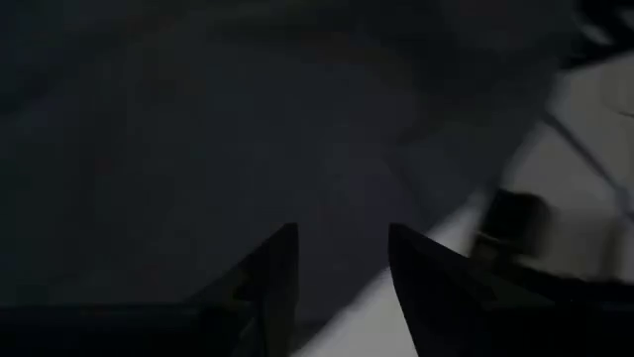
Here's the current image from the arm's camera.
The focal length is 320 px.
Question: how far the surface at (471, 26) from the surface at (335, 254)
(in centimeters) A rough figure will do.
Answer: 25

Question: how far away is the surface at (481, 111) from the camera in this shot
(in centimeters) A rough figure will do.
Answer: 30

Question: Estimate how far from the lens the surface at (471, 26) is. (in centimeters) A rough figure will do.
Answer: 30

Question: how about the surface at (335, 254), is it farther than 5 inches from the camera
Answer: Yep.

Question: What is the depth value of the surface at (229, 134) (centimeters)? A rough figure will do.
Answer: 21

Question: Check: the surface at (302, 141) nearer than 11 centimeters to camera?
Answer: Nope.

